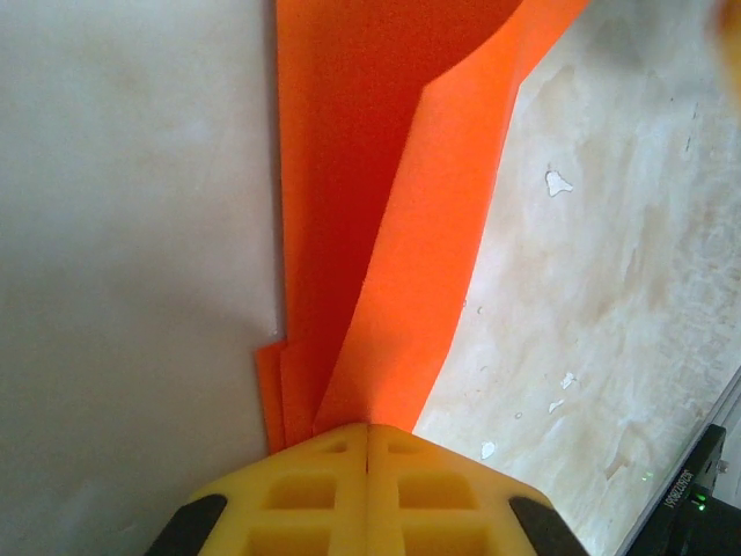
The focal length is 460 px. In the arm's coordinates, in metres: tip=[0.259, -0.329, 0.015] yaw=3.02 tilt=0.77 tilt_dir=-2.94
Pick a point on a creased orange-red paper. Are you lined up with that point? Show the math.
Creased orange-red paper: pixel (397, 89)
Where the gripper would land if it went straight down: (359, 443)
Gap right in the image ≈ -0.005 m (as if seen from straight overhead; perspective puts the point's pixel right of the landing spot)
Gap up in the image ≈ 0.067 m
Image right, in the arm's axes = (cos(yaw), sin(yaw)) = (cos(3.02), sin(3.02)) = (-0.993, 0.121)
Image up, in the arm's axes = (-sin(yaw), cos(yaw)) = (-0.121, -0.993)
Move = gap right × image right + gap up × image up = -0.005 × (-0.993, 0.121) + 0.067 × (-0.121, -0.993) = (-0.003, -0.067) m
Target = tip + move = (0.259, -0.329) + (-0.003, -0.067) = (0.256, -0.396) m
Length of the move = √((-0.003)² + (-0.067)²) = 0.067 m
Lined up (within 0.02 m)? 0.067 ≥ 0.02, so no
